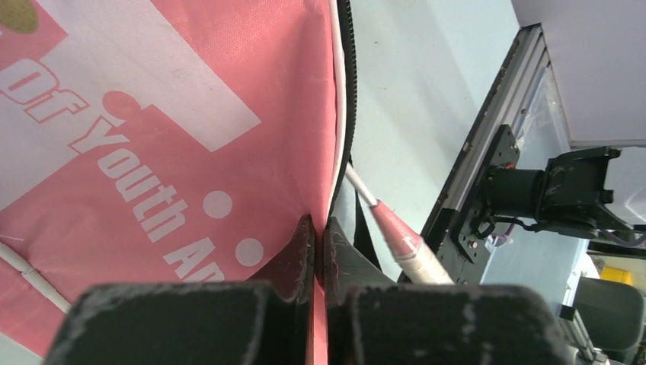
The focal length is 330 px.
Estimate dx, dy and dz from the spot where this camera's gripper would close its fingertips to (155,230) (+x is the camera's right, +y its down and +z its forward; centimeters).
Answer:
(-9.6, 0.9, 3.9)

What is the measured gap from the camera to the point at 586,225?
34.4 cm

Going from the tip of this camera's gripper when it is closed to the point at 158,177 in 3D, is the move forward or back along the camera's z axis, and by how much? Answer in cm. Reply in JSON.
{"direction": "forward", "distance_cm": 3.8}

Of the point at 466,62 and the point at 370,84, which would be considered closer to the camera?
the point at 370,84

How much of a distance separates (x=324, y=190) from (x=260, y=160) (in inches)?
3.37

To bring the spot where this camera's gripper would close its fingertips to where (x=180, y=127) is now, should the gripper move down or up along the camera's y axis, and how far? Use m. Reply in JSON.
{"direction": "up", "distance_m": 0.051}

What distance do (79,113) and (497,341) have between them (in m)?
0.204

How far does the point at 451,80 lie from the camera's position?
0.391 m

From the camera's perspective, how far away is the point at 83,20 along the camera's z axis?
16.4 centimetres

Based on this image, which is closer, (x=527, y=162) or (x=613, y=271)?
(x=527, y=162)

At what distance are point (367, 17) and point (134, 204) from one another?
0.245 metres

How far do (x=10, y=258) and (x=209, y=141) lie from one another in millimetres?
110

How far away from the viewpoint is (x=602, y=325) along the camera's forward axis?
5.094 feet

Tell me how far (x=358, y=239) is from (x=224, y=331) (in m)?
0.276

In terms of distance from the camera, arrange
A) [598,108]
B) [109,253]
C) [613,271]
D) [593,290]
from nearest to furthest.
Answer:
[109,253], [598,108], [593,290], [613,271]

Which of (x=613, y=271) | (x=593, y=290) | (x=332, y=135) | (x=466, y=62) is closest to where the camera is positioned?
(x=332, y=135)

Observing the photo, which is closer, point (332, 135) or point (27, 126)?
point (332, 135)

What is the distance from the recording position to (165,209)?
0.190 m

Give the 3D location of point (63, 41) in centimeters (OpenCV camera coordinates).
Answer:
(-12.9, -7.1, 16.1)

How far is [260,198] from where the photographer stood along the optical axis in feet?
0.646

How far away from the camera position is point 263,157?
0.195 meters

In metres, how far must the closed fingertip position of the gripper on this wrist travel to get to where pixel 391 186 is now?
0.195

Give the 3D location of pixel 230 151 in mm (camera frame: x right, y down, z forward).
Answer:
(-57, -19, 198)

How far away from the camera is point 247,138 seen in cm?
19.7

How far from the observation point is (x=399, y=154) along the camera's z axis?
0.336m

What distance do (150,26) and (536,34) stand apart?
0.598 metres

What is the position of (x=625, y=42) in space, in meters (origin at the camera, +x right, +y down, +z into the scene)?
(0.465, -0.218, 0.503)
